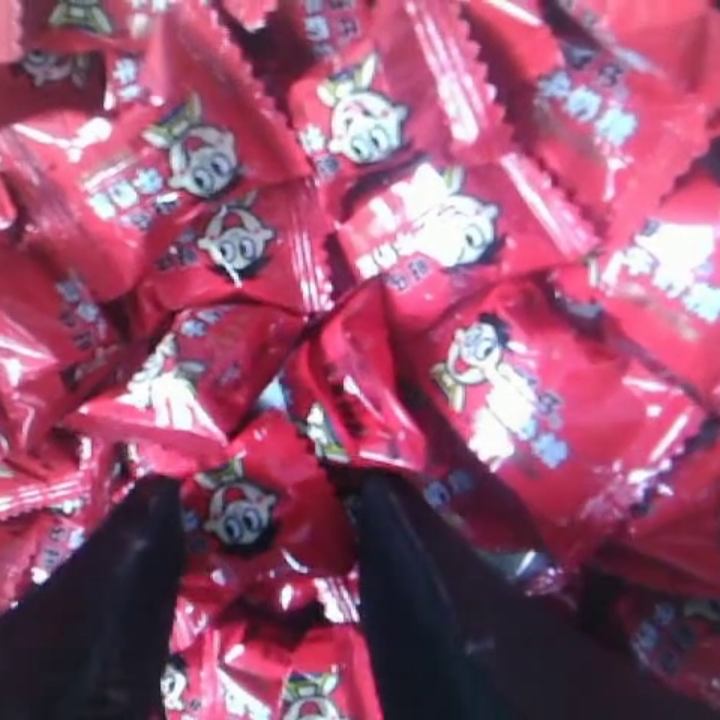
Centering the claw on the candies at (399,225) means moving it 19 mm right and 47 mm up.
Only counting the approach direction, the candies at (399,225) is forward of the fingertip plane by 8 mm.
